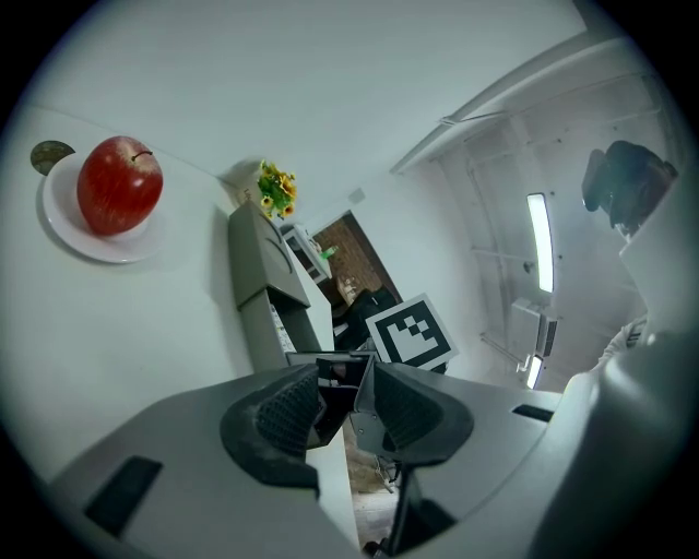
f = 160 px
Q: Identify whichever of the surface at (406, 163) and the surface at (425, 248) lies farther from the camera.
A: That would be the surface at (425, 248).
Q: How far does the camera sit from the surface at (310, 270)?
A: It's about 2.27 m away.
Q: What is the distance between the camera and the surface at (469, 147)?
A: It's about 1.59 m away.
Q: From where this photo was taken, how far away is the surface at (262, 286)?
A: I'd say 0.20 m.
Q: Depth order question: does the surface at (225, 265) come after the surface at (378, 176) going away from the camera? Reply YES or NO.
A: NO
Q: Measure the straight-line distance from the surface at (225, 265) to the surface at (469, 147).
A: My estimate is 2.94 m.
